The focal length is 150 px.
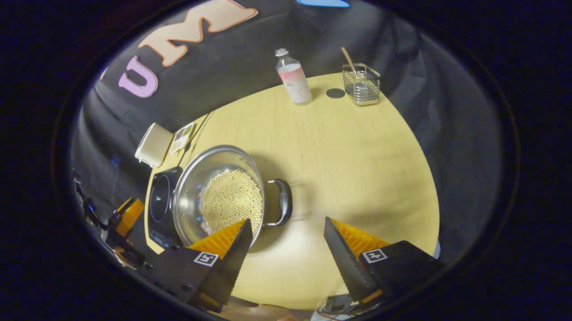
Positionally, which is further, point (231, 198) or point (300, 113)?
point (300, 113)

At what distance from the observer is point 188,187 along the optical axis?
12.33 inches

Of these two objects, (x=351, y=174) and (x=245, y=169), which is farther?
(x=245, y=169)

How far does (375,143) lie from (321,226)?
0.217m

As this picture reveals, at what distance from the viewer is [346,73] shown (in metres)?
0.257

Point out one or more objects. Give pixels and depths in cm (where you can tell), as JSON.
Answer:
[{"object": "cooktop", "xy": [161, 202]}, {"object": "toaster", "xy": [153, 145]}, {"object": "pot", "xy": [214, 196], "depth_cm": 33.4}, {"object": "bottle", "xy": [294, 76], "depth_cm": 27.9}]

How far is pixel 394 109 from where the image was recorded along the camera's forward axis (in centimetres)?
26.6

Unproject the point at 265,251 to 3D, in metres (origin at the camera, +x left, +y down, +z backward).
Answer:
(0.041, 0.198, -0.235)

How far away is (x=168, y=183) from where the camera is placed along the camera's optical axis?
1.186 feet

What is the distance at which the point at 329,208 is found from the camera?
9.37 inches

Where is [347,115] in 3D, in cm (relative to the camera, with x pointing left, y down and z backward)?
(-15.0, -13.6, -30.8)

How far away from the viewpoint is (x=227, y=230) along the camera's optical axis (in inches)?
4.37

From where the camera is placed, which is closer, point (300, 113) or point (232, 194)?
point (232, 194)

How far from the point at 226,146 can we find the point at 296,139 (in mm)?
159

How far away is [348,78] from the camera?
0.852 feet

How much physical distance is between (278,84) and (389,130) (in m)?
0.420

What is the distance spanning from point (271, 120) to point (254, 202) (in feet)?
0.828

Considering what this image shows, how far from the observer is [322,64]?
0.353 m
